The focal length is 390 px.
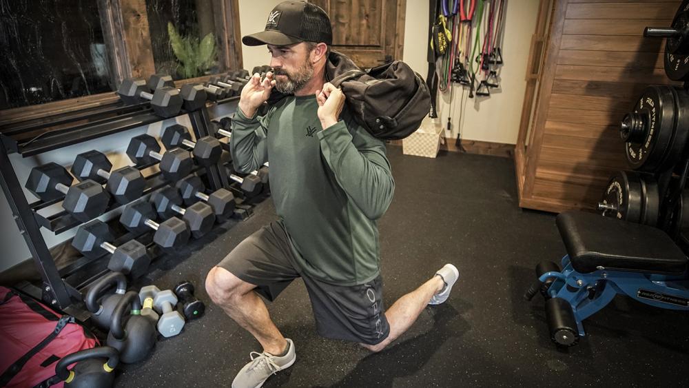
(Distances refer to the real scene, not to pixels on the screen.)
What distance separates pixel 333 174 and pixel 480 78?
3.21 m

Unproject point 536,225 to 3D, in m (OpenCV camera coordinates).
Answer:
(1.33, 0.22, 2.71)

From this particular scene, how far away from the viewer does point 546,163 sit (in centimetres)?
268

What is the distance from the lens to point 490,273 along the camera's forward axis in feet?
7.18

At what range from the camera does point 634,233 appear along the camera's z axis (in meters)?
1.67

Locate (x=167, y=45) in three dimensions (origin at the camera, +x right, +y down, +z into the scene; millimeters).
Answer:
(-1280, -1074, 2830)

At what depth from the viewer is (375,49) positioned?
425 centimetres

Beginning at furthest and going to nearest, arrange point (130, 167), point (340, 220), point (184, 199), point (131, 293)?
point (184, 199) → point (130, 167) → point (131, 293) → point (340, 220)

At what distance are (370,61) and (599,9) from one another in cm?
244

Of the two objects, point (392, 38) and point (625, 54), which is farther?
point (392, 38)

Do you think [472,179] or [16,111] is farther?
[472,179]

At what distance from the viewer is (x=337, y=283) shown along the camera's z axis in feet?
4.55

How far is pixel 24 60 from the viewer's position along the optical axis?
201 centimetres

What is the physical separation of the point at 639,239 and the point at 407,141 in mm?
2675

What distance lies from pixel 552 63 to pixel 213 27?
2.62 meters

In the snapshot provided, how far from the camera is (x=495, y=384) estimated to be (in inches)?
59.1

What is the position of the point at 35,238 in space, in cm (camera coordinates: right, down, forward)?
(-136, 19, 173)

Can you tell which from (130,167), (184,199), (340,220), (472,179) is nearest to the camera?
(340,220)

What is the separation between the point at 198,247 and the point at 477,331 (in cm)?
168

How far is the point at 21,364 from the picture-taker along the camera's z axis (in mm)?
1447

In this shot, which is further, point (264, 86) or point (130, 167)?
point (130, 167)

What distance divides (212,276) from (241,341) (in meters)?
0.48

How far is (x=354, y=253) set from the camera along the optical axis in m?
1.36
